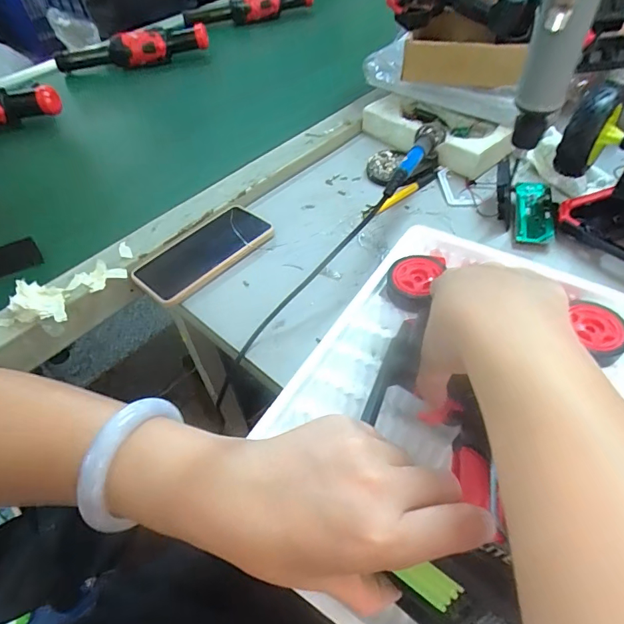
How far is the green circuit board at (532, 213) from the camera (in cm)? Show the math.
Opposite edges: (534, 182), (534, 244)
True span parallel to the image plane ~ 7.3 cm
Span in pixels = 244 - 182 = 62 px
Focal length ~ 430 px
Depth = focal length * true span / span in pixels = 430 * 7.3 / 62 = 50.6 cm
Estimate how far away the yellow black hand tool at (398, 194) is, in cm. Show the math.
Opposite edges: (364, 216), (437, 171)
True span parallel to the image plane ~ 11.1 cm
Span in pixels = sqrt((437 - 364)**2 + (216 - 171)**2) = 86 px
Depth = focal length * true span / span in pixels = 430 * 11.1 / 86 = 55.5 cm
